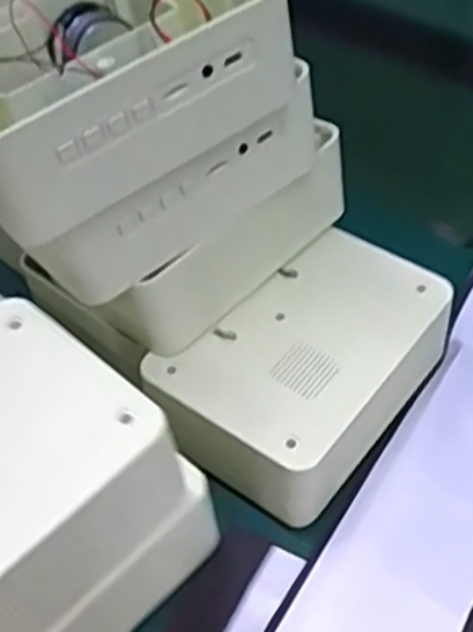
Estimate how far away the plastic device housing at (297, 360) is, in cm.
42.7
